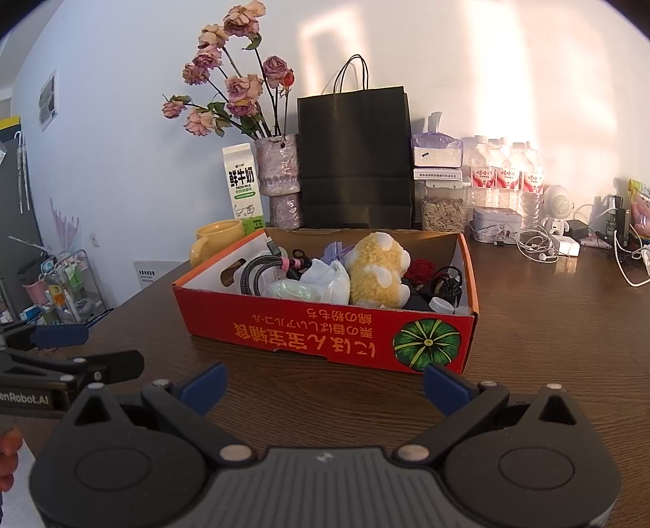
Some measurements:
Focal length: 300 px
Q: Which is the more faraway one, the point at [201, 66] or the point at [322, 325]?
A: The point at [201, 66] is deeper.
Q: Work out how far the point at [163, 385] is from the camera's viewpoint.
A: I'd estimate 3.3 inches.
Q: which one is more distant the point at [585, 269] or the point at [399, 146]
A: The more distant is the point at [399, 146].
Q: Give me the range from the camera to the point at [96, 312].
A: Looks like 59.5 inches.
Q: Find the distance between the point at [322, 325] and the point at [585, 269].
A: Looks like 20.9 inches.
